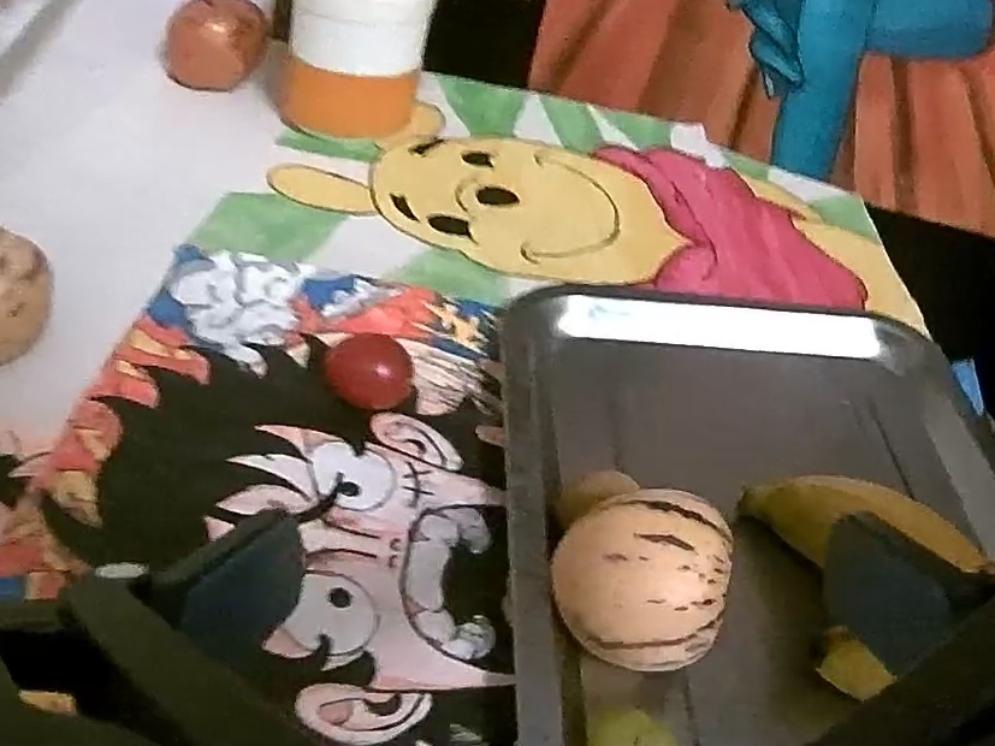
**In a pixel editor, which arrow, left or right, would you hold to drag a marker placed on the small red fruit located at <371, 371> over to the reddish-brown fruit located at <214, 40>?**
Left

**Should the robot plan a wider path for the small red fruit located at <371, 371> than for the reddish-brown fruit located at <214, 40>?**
No

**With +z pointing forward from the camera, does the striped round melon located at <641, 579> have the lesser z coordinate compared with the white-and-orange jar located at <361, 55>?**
Yes

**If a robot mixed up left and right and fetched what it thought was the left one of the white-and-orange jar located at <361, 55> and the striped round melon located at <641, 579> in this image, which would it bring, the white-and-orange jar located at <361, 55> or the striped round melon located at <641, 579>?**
The striped round melon

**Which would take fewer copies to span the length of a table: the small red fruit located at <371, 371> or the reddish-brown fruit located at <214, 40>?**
The reddish-brown fruit

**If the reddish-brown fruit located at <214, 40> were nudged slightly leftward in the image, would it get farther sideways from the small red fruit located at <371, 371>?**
Yes

